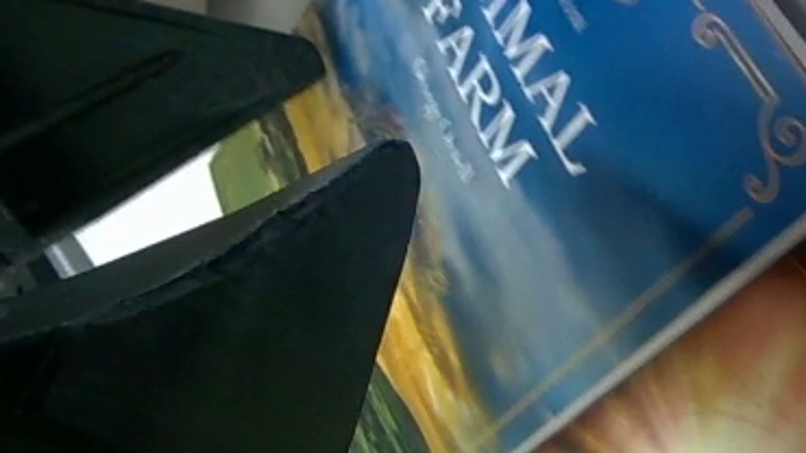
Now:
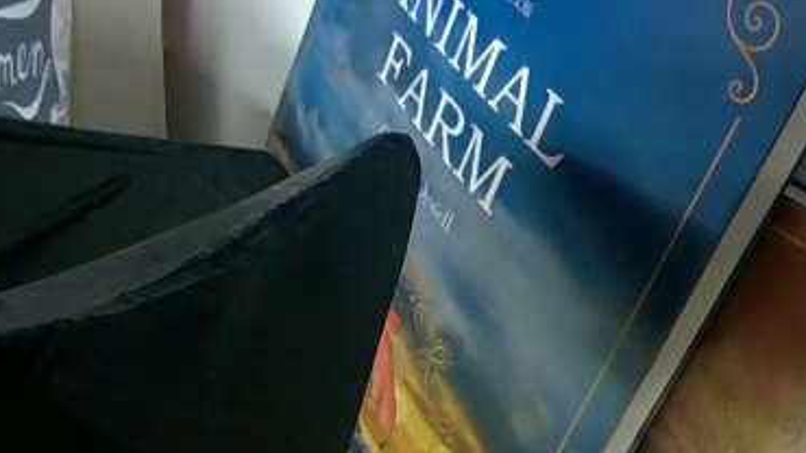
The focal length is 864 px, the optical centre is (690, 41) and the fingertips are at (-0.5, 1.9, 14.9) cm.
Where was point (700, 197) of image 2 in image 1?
[697, 255]
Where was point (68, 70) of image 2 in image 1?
out of view
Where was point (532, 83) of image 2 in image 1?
[570, 92]
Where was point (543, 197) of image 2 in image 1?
[557, 194]
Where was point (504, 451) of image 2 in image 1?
[480, 377]
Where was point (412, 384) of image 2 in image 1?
[410, 293]
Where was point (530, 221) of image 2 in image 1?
[541, 208]
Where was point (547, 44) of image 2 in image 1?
[591, 64]
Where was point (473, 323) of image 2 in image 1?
[473, 267]
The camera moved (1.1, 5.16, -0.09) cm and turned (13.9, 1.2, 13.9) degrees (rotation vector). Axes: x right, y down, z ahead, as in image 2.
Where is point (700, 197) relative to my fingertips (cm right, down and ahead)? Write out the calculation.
Same point in image 1: (697, 255)
Lens distortion: small
Corrected for the turn = (697, 255) rotated by (-13.9, -1.2, -13.9) degrees = (762, 488)
Shift in y = 488 − 197 = 291 px
Pixels from centre = 488 − 41 = 447 px
Depth = (focal length × move down − pixels from centre × move ahead) ÷ shift = (864 × 5.16 − 447 × (-0.09)) ÷ 291 = (4458.24 − (-40.23)) ÷ 291 = 4498.47 ÷ 291 = 15.5 cm
Right of the camera = (x − centre x) × depth ÷ focal length = (700 − 690) × 15.5 ÷ 864 = 0.2 cm
Down from the camera = (y − centre y) × depth ÷ focal length = (197 − 41) × 15.5 ÷ 864 = 2.8 cm
From the fingertips = (right, down, depth) − fingertips = (0.2, 2.8, 15.5) − (-0.5, 1.9, 14.9) = (0.7, 0.9, 0.6) cm
Would closing now pinch that exact spot? maybe
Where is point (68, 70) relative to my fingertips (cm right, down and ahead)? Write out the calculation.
Same point in image 1: out of view, so can't triangulate
Depth by eye ≈ 25.2 cm
Right of the camera ≈ -18.4 cm
Down from the camera ≈ 0.9 cm
From the fingertips = (right, down, depth) − fingertips = (-18.4, 0.9, 25.2) − (-0.5, 1.9, 14.9) = (-17.9, -1.0, 10.3) cm
Would closing now pinch that exact spot? no
